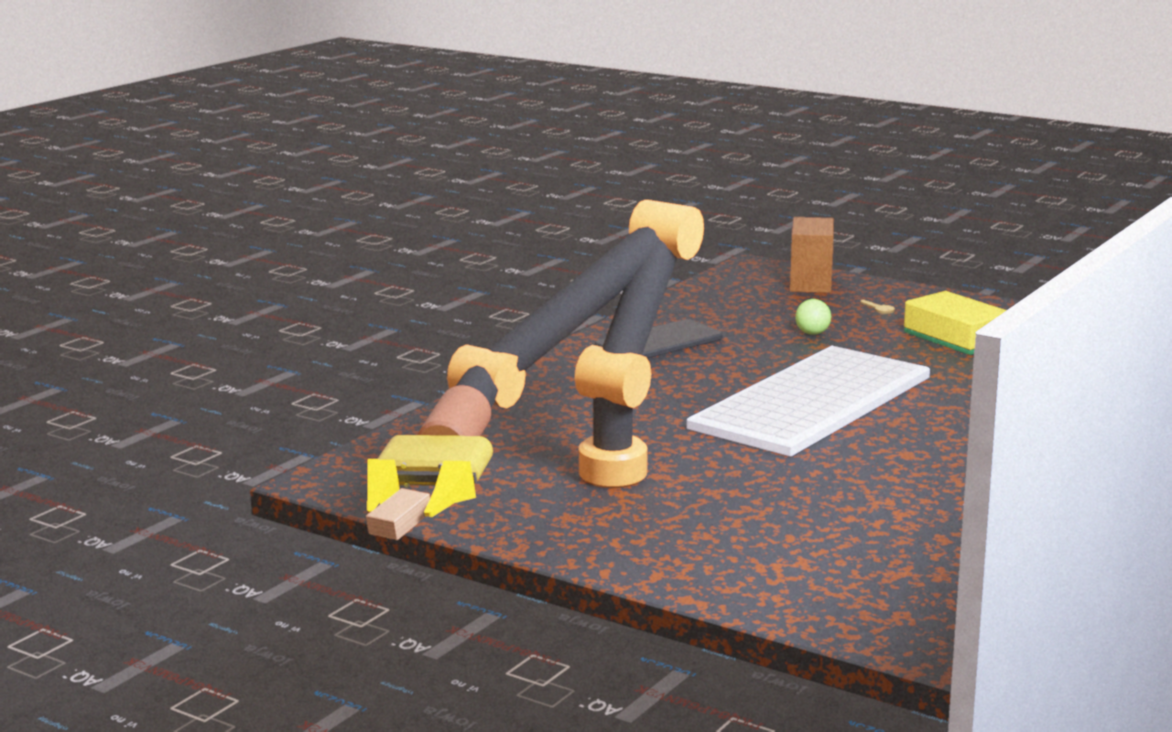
1. From the camera, how far is the surface at (803, 252) (feet)? Roughly is fine. Write numbers in words.
Eight feet.
2. Give the depth of the keyboard near (808, 400) relative to the camera. Report lengths in feet. Roughly is fine. Write numbers in words.
Seven feet.
3. More than 14 feet between the camera and the ball near (813, 317)? Yes or no?
No.
4. Is the sponge near (949, 319) less than 20 feet from the camera? Yes or no?
Yes.
5. Depth ordering question: the surface at (784, 438) in front of the block near (397, 514) relative to the camera? Yes or no?
No.
6. the depth at the surface at (200, 592) (feet)? Roughly is fine. Write numbers in words.
Ten feet.
